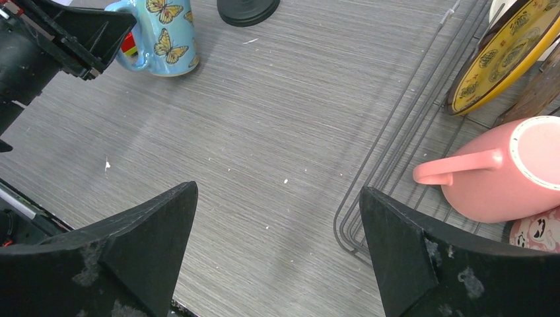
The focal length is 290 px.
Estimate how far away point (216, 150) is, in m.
0.40
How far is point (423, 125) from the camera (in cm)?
35.7
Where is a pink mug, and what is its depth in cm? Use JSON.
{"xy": [498, 177], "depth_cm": 21.9}
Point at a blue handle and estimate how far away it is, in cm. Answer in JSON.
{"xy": [133, 66], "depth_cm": 38.0}
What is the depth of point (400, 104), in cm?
37.2
